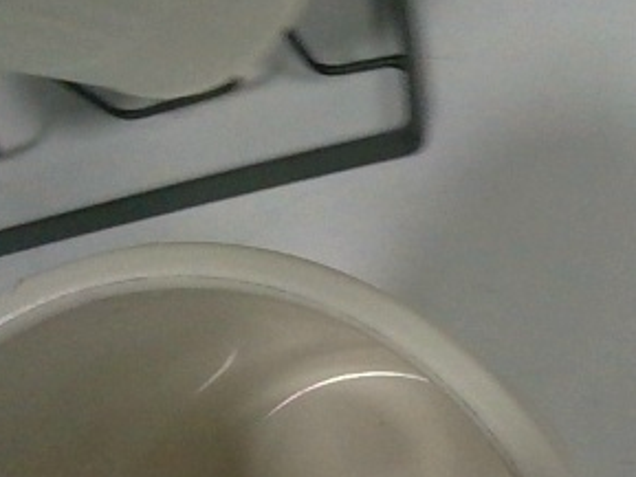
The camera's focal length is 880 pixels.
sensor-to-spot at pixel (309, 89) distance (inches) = 10
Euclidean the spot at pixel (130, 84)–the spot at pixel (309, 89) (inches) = 3
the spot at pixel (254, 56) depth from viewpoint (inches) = 8
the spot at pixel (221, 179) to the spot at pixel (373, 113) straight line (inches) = 2
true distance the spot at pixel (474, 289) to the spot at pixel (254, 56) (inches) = 3
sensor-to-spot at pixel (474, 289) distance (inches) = 9
